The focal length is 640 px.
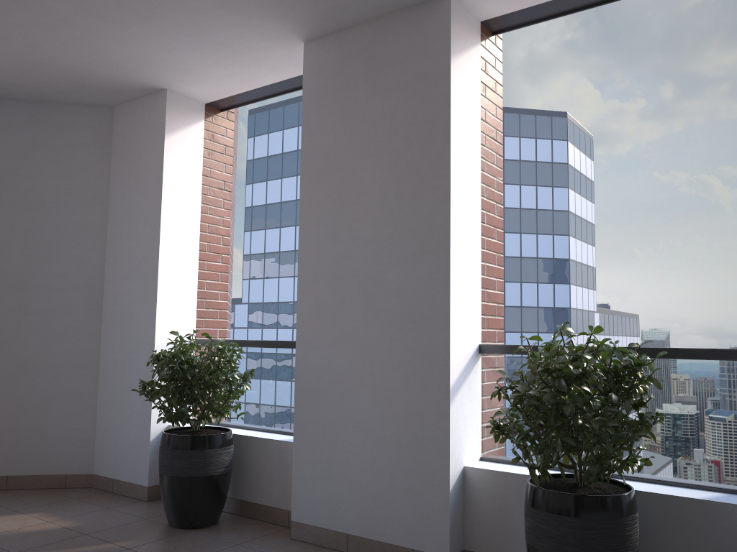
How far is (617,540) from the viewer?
2379 mm

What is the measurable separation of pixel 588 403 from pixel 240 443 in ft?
7.99

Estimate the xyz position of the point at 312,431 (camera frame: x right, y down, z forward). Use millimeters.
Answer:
(-310, 867, 3553)

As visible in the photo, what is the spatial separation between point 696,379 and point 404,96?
1974 millimetres

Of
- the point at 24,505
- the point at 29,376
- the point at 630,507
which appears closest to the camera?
the point at 630,507

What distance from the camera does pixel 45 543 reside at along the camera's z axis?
3.43 m

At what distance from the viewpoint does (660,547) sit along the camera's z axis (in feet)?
8.64

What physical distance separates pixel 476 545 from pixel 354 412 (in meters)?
0.89

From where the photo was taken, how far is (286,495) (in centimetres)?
382

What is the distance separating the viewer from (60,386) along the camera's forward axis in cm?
473

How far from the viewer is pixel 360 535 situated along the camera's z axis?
3309mm

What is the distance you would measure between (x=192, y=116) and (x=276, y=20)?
57.3 inches

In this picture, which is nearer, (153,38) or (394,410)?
(394,410)

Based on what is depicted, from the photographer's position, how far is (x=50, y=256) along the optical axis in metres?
4.80

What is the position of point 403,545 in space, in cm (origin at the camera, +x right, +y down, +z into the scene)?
(17, 133, 316)

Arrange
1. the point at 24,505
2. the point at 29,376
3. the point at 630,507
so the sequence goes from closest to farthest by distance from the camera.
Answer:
1. the point at 630,507
2. the point at 24,505
3. the point at 29,376

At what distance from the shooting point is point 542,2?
3359 millimetres

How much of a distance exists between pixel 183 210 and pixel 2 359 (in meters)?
1.72

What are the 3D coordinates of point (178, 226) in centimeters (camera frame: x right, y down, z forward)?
(-138, -36, 463)

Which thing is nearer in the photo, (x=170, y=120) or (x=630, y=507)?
(x=630, y=507)

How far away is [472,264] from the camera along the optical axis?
3350 mm

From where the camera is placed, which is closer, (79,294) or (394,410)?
(394,410)

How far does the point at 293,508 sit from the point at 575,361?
1893mm
